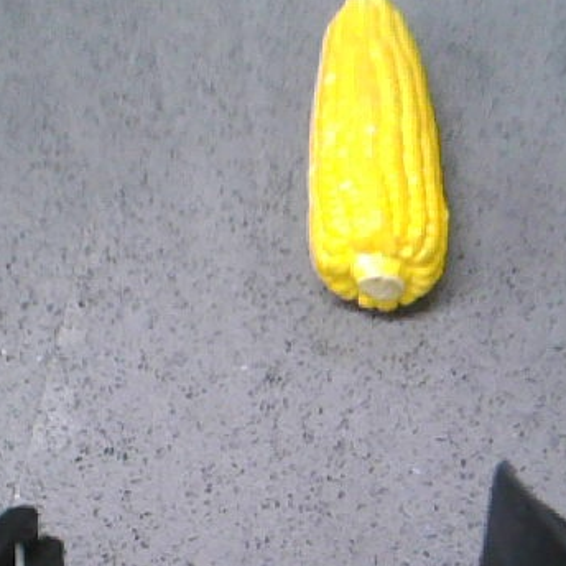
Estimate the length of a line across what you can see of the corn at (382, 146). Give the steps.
Physical span ≈ 4.8 cm
Edges: (310, 148), (439, 145)
Span in pixels = √((439 − 310)² + (148 − 145)²) = 129 px
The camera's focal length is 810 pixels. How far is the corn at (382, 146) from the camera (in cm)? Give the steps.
Distance from the camera = focal length × physical span ÷ span in pixels = 810 × 4.8 ÷ 129 = 30.1 cm
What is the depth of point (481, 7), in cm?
41.7
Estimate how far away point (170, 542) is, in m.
0.265
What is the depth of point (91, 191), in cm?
35.4
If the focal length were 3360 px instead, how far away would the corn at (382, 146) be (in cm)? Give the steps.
Distance from the camera = focal length × physical span ÷ span in pixels = 3360 × 4.8 ÷ 129 = 125.0 cm
